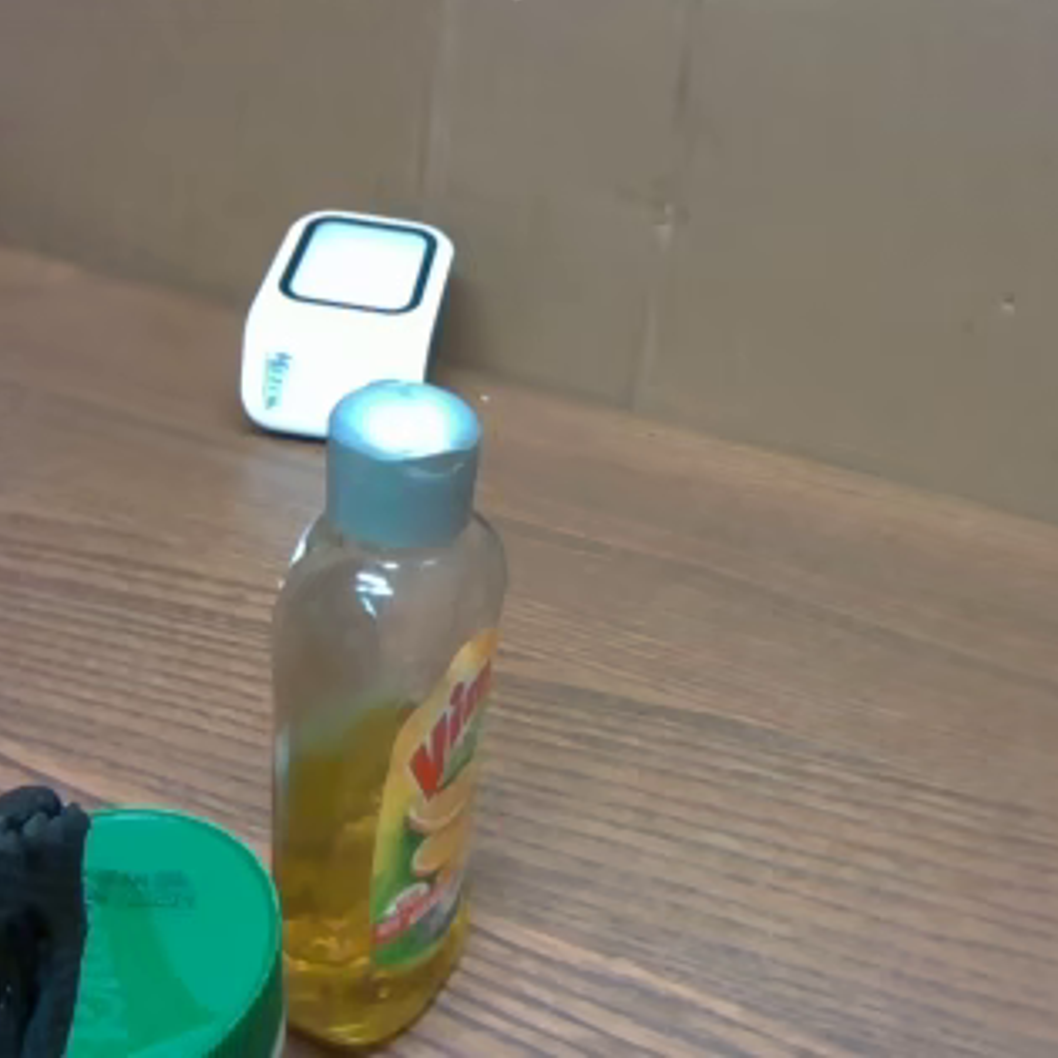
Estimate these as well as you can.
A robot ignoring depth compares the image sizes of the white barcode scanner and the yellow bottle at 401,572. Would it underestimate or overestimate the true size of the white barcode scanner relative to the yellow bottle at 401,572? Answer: Underestimate
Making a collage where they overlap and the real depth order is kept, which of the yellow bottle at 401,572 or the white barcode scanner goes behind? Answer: The white barcode scanner
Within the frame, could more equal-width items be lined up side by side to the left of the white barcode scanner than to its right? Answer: No
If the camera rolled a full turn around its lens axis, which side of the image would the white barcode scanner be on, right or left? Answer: Left
